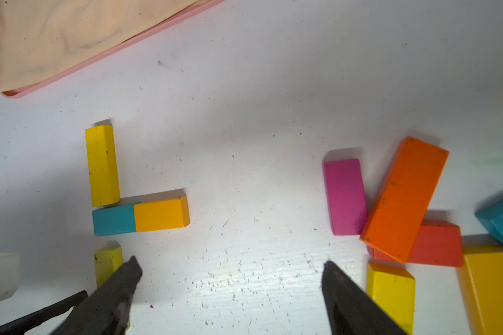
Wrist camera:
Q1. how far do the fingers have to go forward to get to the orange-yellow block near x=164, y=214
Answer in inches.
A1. About 4.6 in

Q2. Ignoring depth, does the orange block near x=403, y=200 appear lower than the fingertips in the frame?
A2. No

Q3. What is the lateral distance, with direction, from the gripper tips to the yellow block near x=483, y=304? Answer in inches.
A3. Right by 7.5 in

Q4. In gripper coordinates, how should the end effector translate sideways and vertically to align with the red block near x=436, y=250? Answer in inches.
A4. Right by 6.4 in, then down by 2.1 in

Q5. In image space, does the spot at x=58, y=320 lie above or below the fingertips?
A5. Below

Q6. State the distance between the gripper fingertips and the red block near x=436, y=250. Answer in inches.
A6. About 7.1 in

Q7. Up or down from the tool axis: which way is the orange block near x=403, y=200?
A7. Down

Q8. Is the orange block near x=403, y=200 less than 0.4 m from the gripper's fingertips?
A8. Yes

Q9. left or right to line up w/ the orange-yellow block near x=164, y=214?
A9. Left

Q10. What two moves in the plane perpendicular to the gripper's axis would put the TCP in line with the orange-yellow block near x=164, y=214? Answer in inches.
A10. Left by 2.6 in, then down by 3.0 in

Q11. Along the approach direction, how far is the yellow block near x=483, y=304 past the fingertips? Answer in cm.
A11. About 3.5 cm

